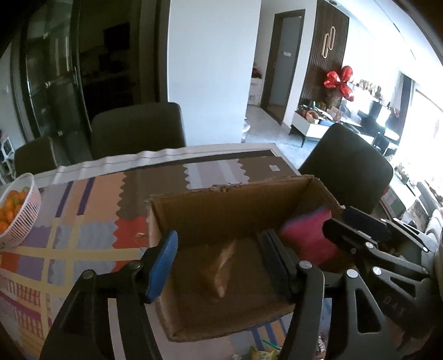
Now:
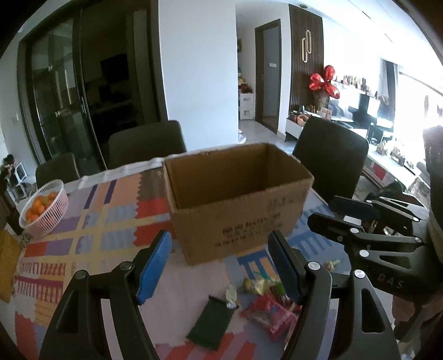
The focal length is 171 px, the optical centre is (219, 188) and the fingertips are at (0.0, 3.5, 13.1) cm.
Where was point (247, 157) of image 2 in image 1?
[275, 194]
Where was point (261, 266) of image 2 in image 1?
[272, 332]
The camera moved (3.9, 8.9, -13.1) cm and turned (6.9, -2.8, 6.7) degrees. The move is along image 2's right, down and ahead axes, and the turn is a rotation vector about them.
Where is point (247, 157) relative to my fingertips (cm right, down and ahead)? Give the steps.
In image 1: (275, 194)
Lens distortion: small
Corrected for the turn = (275, 194) rotated by (-6.9, 2.8, -6.7) degrees = (287, 208)
Disparity in y = 208 − 157 = 51 px
Pixels from centre = 208 − 188 = 20 px
Depth = (focal length × move down − pixels from centre × move ahead) ÷ disparity = (171 × 8.9 − 20 × (-13.1)) ÷ 51 = (1521.9 − (-262)) ÷ 51 = 1783.9 ÷ 51 = 35.0 cm
Right of the camera ≈ 5.9 cm
Down from the camera ≈ -6.4 cm
From the fingertips = (right, down, depth) − fingertips = (5.9, -6.4, 35.0) − (0.0, 3.5, 13.1) = (5.9, -9.9, 21.9) cm
If I closed now, would that point be between the fingertips? no
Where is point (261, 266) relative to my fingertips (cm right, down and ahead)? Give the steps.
In image 1: (272, 332)
Lens distortion: too large to triangulate
Depth by eye ≈ 28.5 cm
Right of the camera ≈ 7.8 cm
Down from the camera ≈ 14.4 cm
From the fingertips = (right, down, depth) − fingertips = (7.8, 14.4, 28.5) − (0.0, 3.5, 13.1) = (7.8, 10.9, 15.4) cm
If I closed now, would that point be between the fingertips? no
